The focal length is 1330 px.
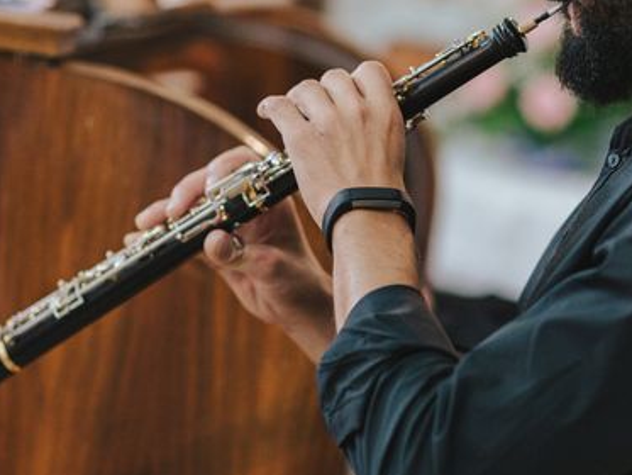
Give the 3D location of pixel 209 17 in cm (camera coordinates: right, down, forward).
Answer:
(-18, -37, 225)

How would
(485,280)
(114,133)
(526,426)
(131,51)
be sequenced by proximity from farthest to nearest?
1. (485,280)
2. (131,51)
3. (114,133)
4. (526,426)

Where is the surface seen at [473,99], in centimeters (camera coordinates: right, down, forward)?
(48, -42, 401)

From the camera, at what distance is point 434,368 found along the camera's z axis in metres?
1.03

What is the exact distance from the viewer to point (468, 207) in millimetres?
3873

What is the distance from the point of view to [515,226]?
3.76m

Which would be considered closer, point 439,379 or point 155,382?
point 439,379

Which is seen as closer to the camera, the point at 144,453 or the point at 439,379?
the point at 439,379

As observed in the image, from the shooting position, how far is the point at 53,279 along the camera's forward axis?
5.21ft

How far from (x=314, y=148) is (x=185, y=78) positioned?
3.14 ft

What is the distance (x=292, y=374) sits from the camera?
5.13ft

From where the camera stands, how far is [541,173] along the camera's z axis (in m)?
3.90

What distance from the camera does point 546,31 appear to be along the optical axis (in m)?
3.80

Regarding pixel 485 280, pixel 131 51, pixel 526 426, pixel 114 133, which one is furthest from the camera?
pixel 485 280

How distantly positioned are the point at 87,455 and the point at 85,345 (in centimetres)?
13

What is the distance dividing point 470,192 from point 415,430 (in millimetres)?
2915

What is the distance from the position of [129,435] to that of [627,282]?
79 cm

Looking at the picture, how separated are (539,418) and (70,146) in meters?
0.79

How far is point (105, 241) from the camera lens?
5.18 ft

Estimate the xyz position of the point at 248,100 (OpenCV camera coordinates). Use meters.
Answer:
(-0.11, -0.23, 2.20)

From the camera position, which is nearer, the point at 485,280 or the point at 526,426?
the point at 526,426

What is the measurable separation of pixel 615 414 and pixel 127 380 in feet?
2.51

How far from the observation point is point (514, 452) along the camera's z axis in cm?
98
